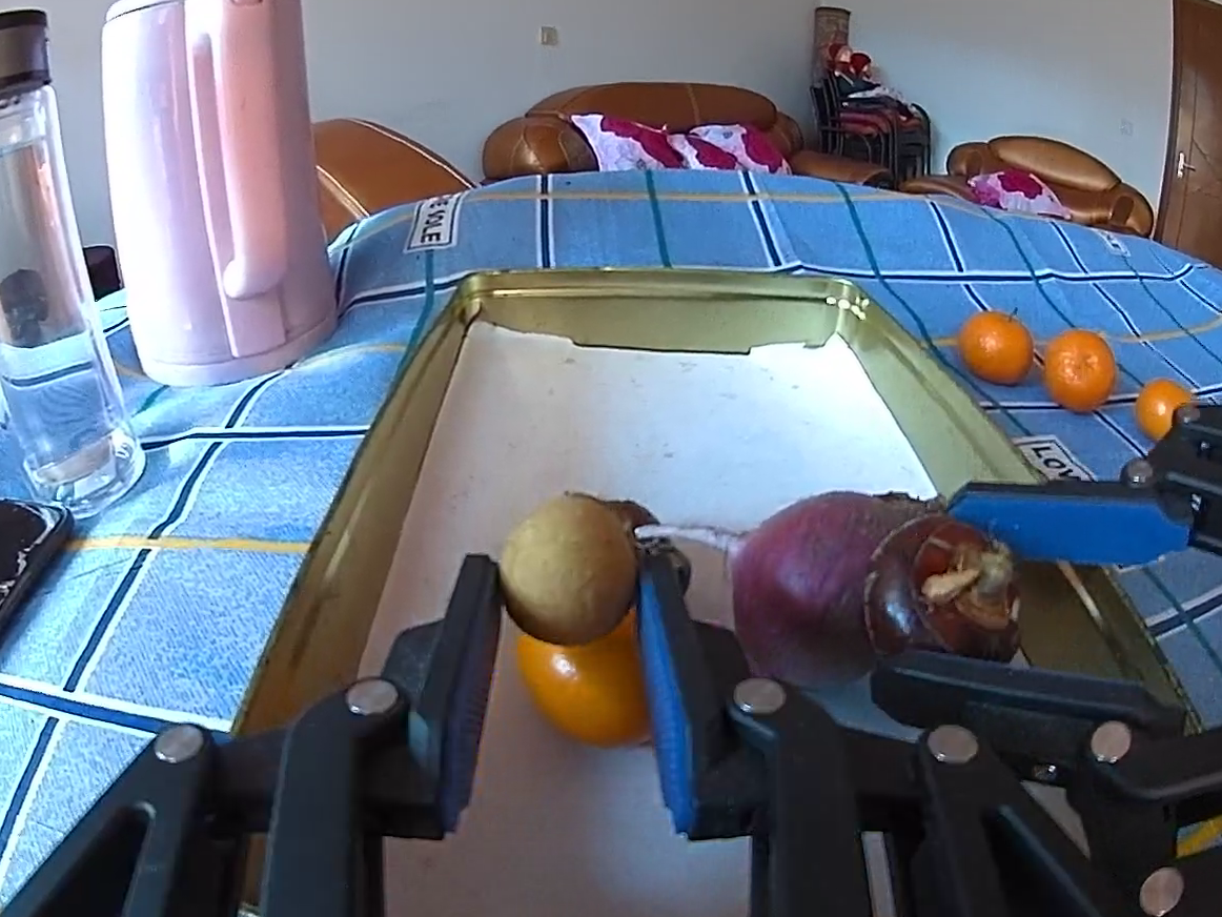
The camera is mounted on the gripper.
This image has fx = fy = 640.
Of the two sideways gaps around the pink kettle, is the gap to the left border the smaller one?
yes
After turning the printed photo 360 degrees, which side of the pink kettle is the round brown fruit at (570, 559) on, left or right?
right
